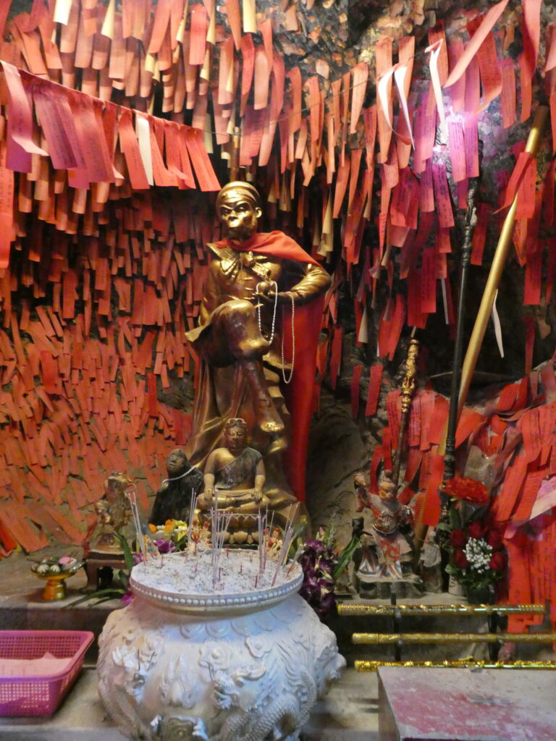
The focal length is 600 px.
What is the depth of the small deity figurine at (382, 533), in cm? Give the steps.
Edges: (385, 472), (389, 583)
Physical size ~ 29.9 cm
Size in the image = sqrt((389 - 385)**2 + (583 - 472)**2) = 111 px
Depth = focal length * physical size / size in the image = 600 * 29.9 / 111 = 161.6 cm
